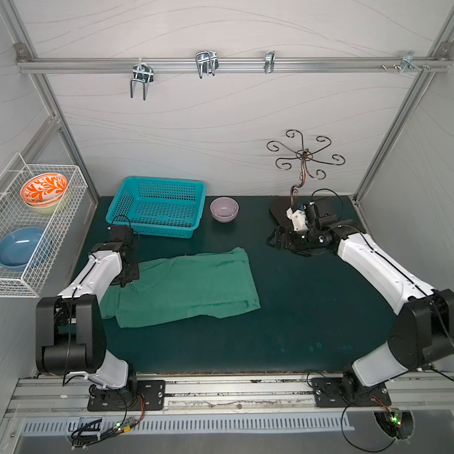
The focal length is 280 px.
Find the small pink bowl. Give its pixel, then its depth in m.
(224, 209), 1.145 m
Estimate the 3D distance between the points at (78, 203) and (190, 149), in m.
0.493
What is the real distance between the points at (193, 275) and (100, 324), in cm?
49.4
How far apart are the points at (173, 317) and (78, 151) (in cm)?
72.2
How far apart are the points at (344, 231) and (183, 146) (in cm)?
70.4
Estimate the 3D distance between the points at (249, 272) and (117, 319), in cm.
45.5
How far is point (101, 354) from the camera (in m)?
0.473
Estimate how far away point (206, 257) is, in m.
0.991
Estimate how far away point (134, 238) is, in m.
0.770
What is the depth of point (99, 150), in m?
1.076
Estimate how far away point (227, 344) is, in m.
0.848
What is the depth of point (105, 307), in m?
0.877
